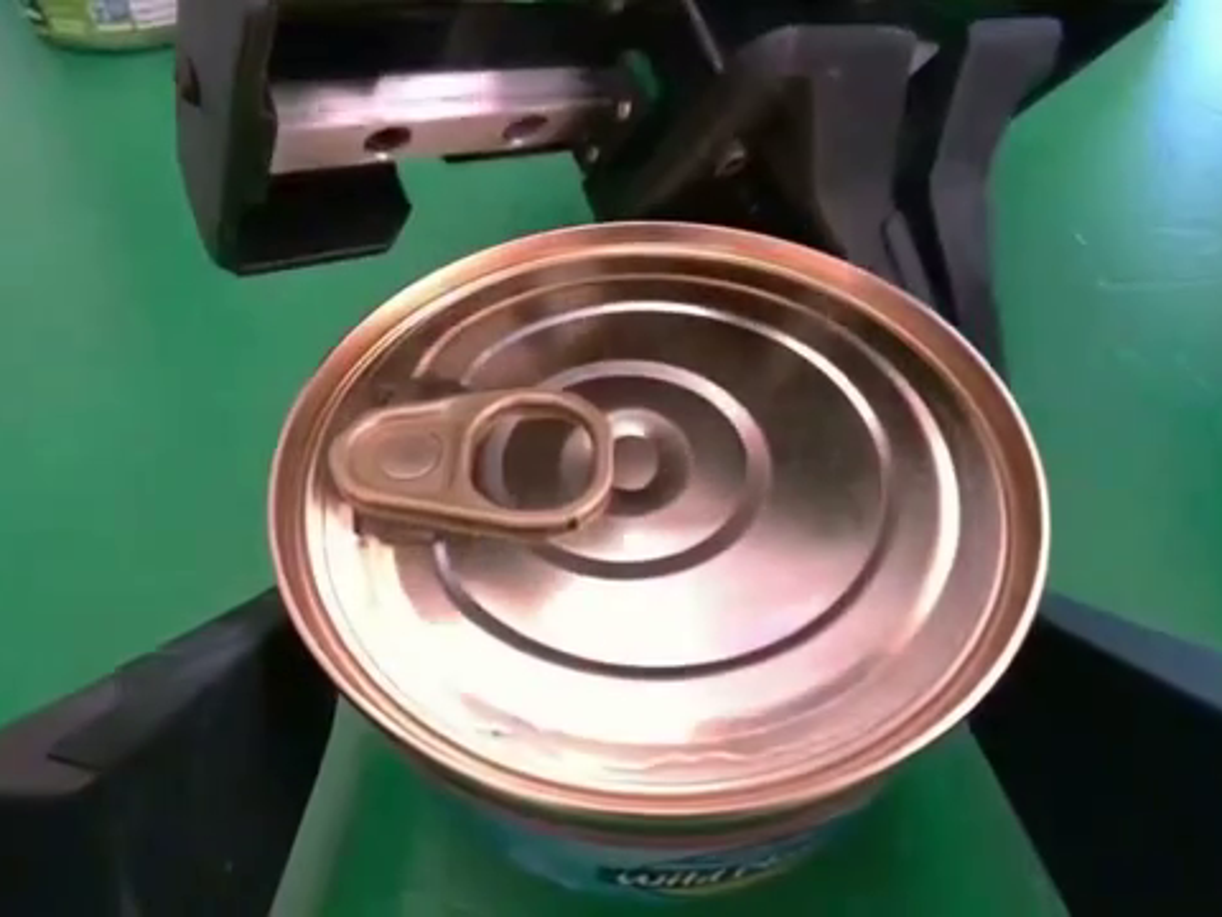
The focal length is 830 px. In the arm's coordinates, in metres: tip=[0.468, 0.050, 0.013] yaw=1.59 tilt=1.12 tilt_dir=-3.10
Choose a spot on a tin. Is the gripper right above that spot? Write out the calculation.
Tin: at (658, 520)
Going straight down, the gripper lands at: (658, 602)
Gap right in the image: about -0.001 m
Gap up in the image: about -0.005 m (measured in the arm's xy plane; from this camera angle, the point appears above the landing spot)
Image right, in the arm's axes = (cos(yaw), sin(yaw)) = (cos(1.59), sin(1.59)) = (-0.019, 1.000)
Image up, in the arm's axes = (-sin(yaw), cos(yaw)) = (-1.000, -0.019)
Move = gap right * image right + gap up * image up = -0.001 * (-0.019, 1.000) + (-0.005) * (-1.000, -0.019) = (0.005, -0.001) m
Goal = tip + move = (0.468, 0.050) + (0.005, -0.001) = (0.473, 0.049) m
Length of the move = sqrt(0.005^2 + (-0.001)^2) = 0.005 m
Lined up (within 0.02 m)? 0.005 < 0.02, so yes
